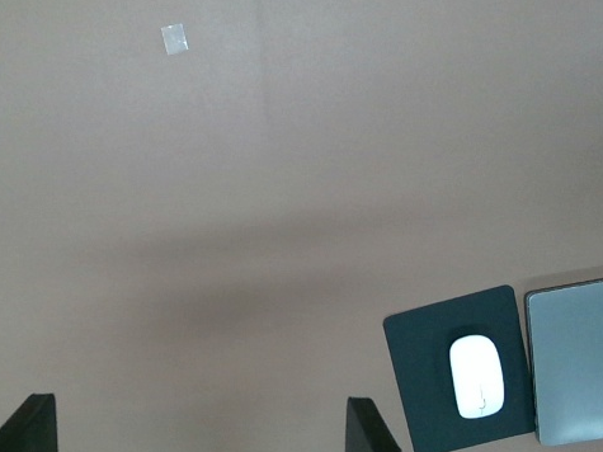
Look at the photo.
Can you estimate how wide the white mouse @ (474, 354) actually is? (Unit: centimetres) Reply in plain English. My estimate is 5.8 centimetres.
